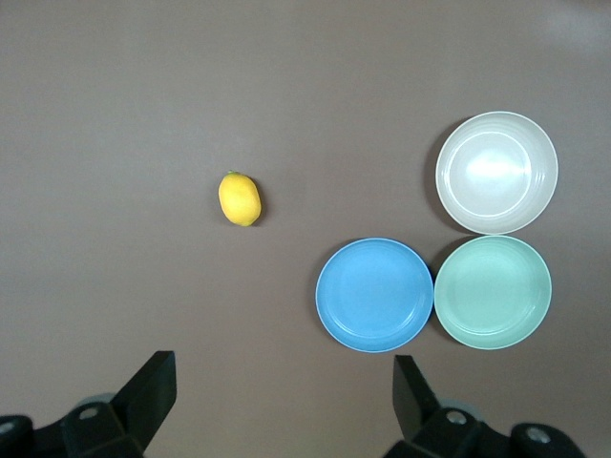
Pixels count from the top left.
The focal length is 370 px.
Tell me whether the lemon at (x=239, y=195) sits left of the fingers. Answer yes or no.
yes
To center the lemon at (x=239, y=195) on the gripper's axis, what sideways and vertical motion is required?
9.8cm to the left, 8.5cm up
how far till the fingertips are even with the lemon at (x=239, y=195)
41.9cm
